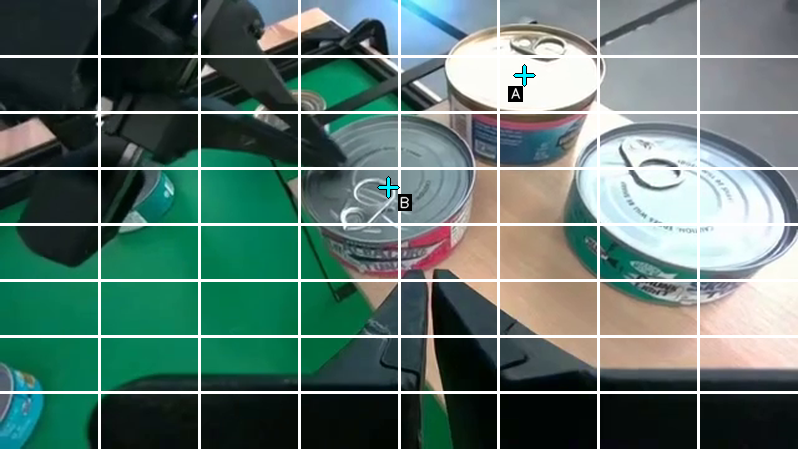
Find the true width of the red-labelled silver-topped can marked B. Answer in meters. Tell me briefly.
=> About 0.083m across.
